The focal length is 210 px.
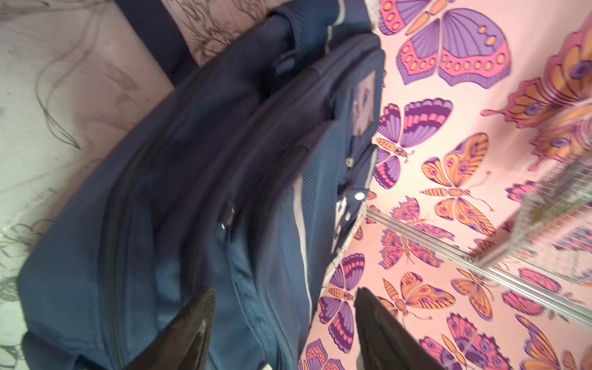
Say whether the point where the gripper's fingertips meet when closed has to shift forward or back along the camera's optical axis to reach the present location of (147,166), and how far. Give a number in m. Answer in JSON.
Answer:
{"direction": "forward", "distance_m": 0.020}

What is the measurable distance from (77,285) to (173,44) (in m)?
0.144

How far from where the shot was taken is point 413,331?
73 mm

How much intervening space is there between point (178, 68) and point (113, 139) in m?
0.063

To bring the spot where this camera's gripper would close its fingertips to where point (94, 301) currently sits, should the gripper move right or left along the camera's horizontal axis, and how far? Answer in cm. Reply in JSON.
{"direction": "left", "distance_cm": 9.8}

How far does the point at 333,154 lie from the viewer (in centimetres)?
19.2

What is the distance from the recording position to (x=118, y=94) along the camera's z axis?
0.127 metres

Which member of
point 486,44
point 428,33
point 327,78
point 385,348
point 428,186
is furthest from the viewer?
point 428,186

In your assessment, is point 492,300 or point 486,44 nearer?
point 486,44

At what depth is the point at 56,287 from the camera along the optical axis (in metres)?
0.103

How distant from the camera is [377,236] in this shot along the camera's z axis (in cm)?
87.5

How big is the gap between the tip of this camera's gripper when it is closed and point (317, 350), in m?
0.810

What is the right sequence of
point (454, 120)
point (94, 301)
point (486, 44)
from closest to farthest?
point (94, 301) < point (486, 44) < point (454, 120)

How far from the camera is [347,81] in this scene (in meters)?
0.207

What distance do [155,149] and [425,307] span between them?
903 mm

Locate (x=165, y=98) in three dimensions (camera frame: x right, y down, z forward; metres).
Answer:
(-0.080, -0.052, 0.137)

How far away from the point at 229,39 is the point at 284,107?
72 millimetres

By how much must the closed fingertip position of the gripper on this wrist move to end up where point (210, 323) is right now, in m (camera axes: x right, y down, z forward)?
(-0.034, 0.009, -0.003)

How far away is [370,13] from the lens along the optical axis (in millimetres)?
337

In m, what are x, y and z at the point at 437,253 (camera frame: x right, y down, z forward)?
(0.566, 0.255, 0.773)

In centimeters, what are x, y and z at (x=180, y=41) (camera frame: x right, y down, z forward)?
(-7.3, -9.1, 14.3)

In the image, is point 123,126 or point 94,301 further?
point 123,126

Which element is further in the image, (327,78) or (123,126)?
(327,78)

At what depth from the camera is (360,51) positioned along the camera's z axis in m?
0.229

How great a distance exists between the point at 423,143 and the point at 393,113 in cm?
10.7

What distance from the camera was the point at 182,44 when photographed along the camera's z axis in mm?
144

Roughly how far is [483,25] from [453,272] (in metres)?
0.726
